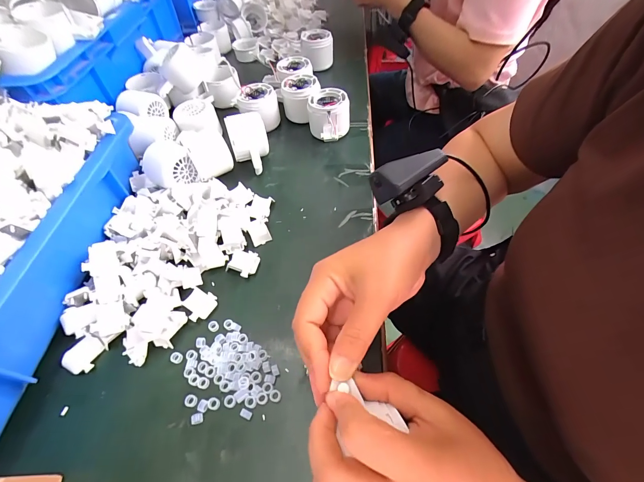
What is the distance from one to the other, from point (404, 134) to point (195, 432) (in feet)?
2.332

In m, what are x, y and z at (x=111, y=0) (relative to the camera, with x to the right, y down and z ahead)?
(-0.311, -0.355, 0.455)

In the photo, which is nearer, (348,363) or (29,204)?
(348,363)

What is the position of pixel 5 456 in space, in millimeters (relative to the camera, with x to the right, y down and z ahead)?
(-246, 168, 240)

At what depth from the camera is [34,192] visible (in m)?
0.283

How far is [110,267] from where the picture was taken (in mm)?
306

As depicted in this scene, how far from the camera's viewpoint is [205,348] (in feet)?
0.912

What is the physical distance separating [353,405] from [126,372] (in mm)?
214

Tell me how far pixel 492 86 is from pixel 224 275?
70.0 cm

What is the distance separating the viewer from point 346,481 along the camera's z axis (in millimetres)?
154

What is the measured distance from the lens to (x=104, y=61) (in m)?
0.443

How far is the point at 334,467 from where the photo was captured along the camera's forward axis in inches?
6.19

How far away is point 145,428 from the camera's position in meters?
0.248

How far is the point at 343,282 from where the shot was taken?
223mm

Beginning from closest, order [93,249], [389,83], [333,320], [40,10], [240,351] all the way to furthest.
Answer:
[333,320] → [240,351] → [93,249] → [40,10] → [389,83]

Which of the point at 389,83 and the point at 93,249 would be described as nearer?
the point at 93,249

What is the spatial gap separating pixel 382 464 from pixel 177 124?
45.7 centimetres

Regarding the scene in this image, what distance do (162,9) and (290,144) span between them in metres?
0.398

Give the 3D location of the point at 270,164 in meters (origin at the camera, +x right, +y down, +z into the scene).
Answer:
(-0.073, -0.108, 0.432)

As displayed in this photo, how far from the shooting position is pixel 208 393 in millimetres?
258

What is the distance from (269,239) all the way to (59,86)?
31.3 cm

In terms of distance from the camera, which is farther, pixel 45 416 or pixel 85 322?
pixel 85 322

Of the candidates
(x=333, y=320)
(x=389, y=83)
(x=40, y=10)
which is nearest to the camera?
(x=333, y=320)
